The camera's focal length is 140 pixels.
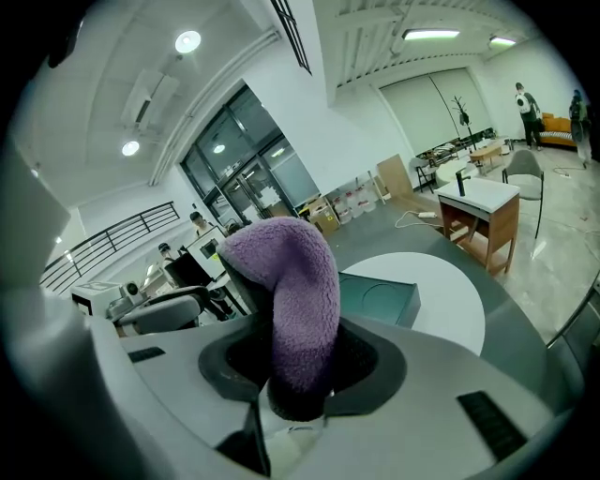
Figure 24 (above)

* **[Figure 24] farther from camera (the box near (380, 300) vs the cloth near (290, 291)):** box
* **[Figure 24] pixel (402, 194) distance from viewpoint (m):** 2.77
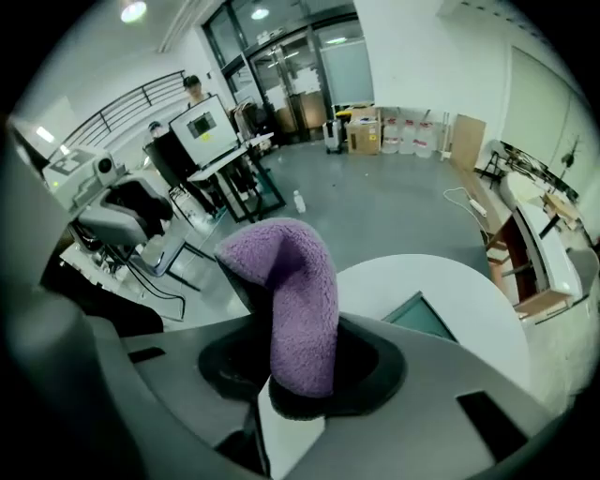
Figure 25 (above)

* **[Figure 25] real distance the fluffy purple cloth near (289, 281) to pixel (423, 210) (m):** 1.51
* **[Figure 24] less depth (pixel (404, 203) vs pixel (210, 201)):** pixel (404, 203)
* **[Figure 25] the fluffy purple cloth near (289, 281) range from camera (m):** 0.07
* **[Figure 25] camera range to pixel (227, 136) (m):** 0.89
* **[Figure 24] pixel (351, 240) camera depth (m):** 2.15
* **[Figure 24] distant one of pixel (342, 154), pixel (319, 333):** pixel (342, 154)
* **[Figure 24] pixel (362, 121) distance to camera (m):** 2.38
